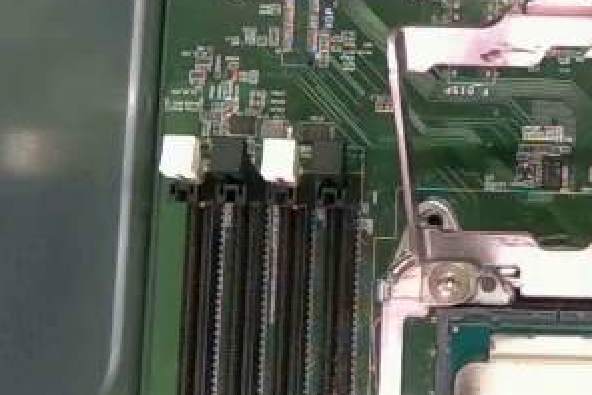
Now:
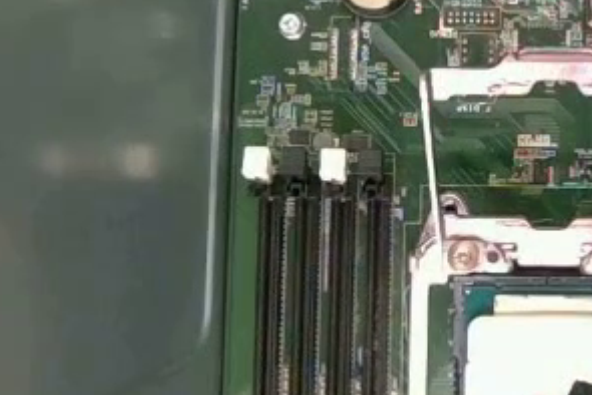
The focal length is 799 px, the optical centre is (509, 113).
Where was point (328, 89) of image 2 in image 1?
[280, 64]
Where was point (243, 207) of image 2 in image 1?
[167, 214]
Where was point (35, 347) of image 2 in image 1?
out of view
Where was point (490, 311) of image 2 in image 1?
[484, 355]
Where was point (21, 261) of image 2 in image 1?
out of view
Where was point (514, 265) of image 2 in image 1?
[516, 295]
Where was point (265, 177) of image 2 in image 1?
[191, 175]
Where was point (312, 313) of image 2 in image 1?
[252, 353]
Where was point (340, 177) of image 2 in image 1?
[288, 177]
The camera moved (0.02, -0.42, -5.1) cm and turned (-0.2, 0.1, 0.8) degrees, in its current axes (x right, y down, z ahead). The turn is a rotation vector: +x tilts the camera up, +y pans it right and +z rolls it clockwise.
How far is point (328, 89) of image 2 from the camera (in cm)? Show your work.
In image 1: (280, 64)
Lens distortion: small
With the camera's turn undone = (280, 64) rotated by (0.2, -0.1, -0.8) degrees = (278, 64)
Disparity in x = 278 − 328 = -50 px
Pixels from centre = 278 − 509 = -231 px
Depth = (focal length × move right − pixels from centre × move ahead) ÷ disparity = (799 × 0.02 − (-231) × (-5.1)) ÷ (-50) = (15.98 − 1178.1) ÷ (-50) = -1162.12 ÷ (-50) = 23.2 cm
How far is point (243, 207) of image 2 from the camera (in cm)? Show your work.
In image 1: (167, 214)
Lens distortion: small
With the camera's turn undone = (167, 214) rotated by (0.2, -0.1, -0.8) degrees = (167, 216)
Disparity in x = 167 − 243 = -76 px
Pixels from centre = 167 − 509 = -342 px
Depth = (focal length × move right − pixels from centre × move ahead) ÷ disparity = (799 × 0.02 − (-342) × (-5.1)) ÷ (-76) = (15.98 − 1744.2) ÷ (-76) = -1728.22 ÷ (-76) = 22.7 cm
